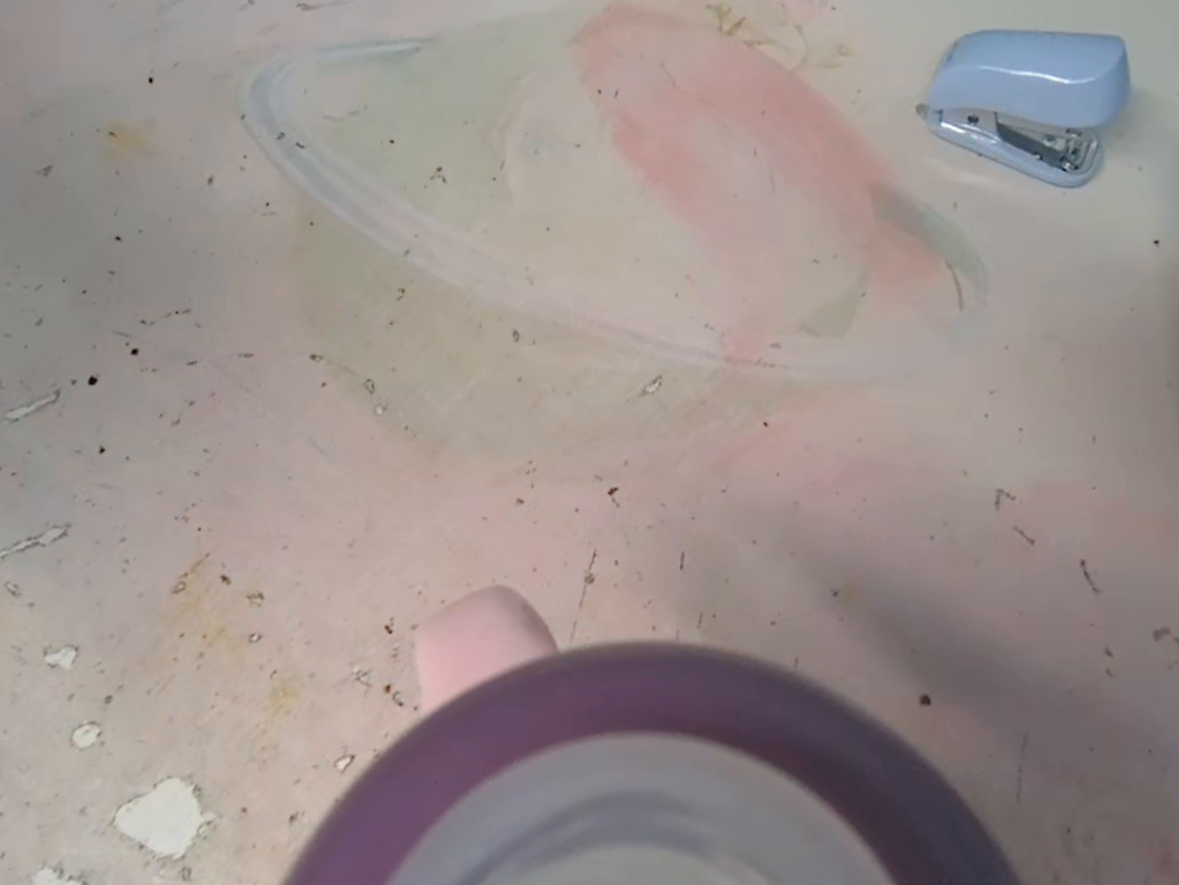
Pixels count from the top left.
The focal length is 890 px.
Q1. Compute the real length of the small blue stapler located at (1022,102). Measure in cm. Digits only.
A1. 5.6

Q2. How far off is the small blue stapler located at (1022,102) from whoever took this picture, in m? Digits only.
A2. 0.296

